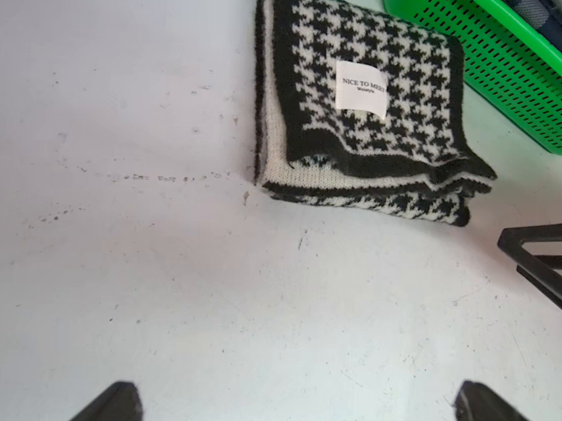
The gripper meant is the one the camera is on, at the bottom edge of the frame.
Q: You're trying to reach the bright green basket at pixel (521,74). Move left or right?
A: right
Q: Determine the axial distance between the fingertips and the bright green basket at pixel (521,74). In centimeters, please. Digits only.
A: 31
